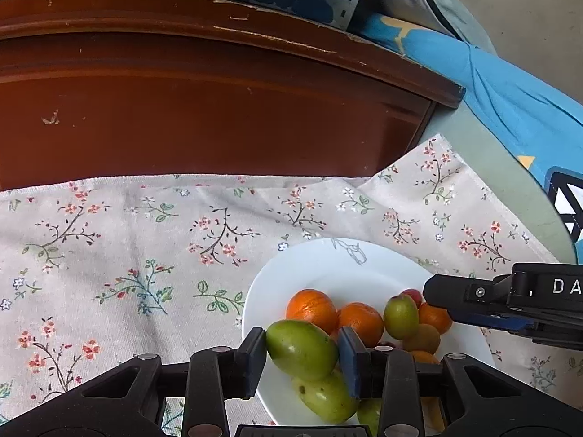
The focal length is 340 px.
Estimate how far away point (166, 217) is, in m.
0.24
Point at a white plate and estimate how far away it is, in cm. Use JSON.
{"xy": [352, 271], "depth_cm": 27.1}
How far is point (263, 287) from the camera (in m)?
0.22
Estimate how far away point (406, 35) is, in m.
0.38
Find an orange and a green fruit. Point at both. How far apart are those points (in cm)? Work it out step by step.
Orange: pixel (309, 305), depth ≈ 19.8 cm
Green fruit: pixel (299, 348), depth ≈ 14.2 cm
Offset in the image plane ≈ 1.1 cm
Depth offset = 19.8 − 14.2 = 5.6 cm
Total distance = √(offset in the image plane² + depth offset²) = √(1.1² + 5.6²) = 5.7 cm
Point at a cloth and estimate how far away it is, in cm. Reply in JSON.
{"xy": [65, 281], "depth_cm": 17.7}
